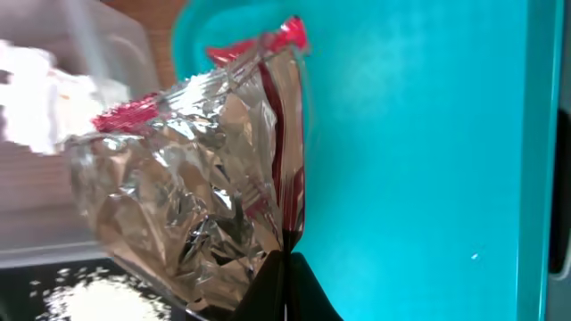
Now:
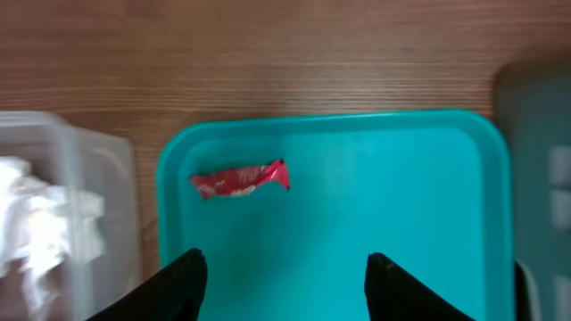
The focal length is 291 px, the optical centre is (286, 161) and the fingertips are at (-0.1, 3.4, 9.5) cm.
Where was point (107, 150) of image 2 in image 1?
[124, 38]
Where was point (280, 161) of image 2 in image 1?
[295, 18]
